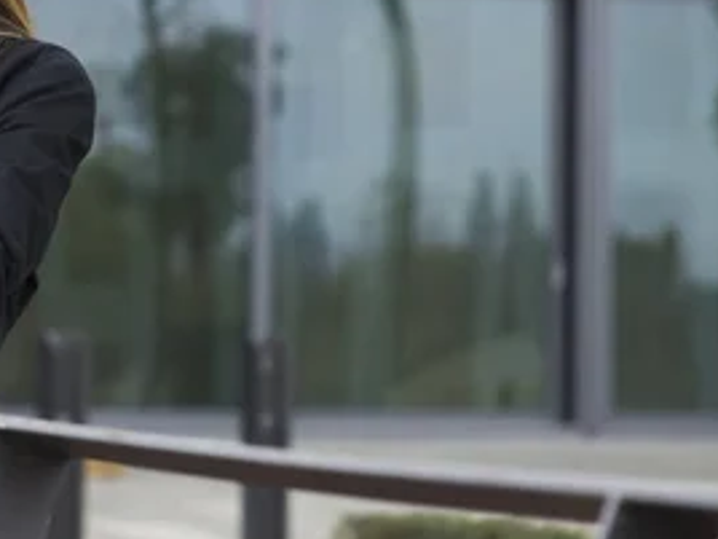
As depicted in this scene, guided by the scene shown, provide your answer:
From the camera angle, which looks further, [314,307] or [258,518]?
[314,307]

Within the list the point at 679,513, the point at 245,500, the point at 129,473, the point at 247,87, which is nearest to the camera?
the point at 679,513

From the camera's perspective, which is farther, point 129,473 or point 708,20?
point 708,20

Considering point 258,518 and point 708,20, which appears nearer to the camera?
point 258,518

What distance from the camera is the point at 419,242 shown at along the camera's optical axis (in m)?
20.9

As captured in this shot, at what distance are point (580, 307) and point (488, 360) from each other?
2.28ft

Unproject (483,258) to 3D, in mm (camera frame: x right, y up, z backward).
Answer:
(821, 71, -21150)

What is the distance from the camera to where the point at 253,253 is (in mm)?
20452

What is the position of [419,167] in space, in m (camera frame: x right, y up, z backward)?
(0.39, 0.66, -20.82)

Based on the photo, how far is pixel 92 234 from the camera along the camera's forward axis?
20.2 meters

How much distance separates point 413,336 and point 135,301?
194 centimetres

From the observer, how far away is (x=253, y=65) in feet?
67.0

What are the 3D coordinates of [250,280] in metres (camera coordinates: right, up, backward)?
(-0.69, -0.07, -20.49)

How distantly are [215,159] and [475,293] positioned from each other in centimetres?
204

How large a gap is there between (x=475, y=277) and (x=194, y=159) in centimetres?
212

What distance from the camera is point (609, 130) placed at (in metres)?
21.0

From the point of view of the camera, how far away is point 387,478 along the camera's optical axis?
2393 millimetres

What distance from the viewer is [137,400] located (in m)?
20.3

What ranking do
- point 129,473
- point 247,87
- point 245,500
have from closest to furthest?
point 245,500, point 129,473, point 247,87

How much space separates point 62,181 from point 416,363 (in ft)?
58.0

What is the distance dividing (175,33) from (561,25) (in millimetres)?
2669

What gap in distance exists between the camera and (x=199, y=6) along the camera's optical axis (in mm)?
20228

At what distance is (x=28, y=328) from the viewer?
19.8 metres
